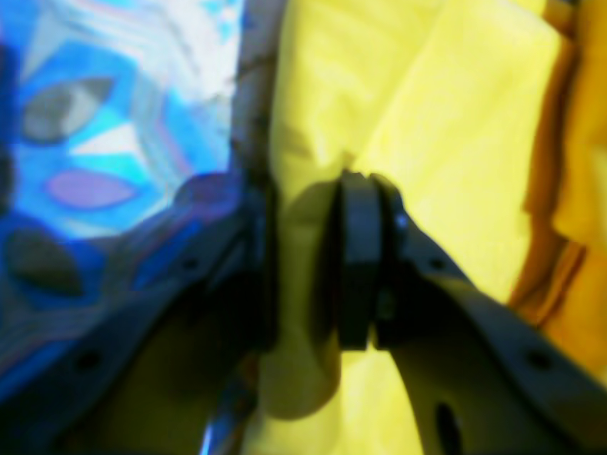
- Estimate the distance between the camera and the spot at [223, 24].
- approx. 3.9 inches
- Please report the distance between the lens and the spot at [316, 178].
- approx. 3.9 inches
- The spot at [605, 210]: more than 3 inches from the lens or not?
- yep
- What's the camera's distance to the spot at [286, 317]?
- approx. 4.1 inches
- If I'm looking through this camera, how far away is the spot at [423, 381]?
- approx. 3.4 inches
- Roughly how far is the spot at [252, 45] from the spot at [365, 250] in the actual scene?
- approx. 2.3 inches
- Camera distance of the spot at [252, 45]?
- approx. 4.1 inches
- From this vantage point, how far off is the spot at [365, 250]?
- approx. 3.3 inches
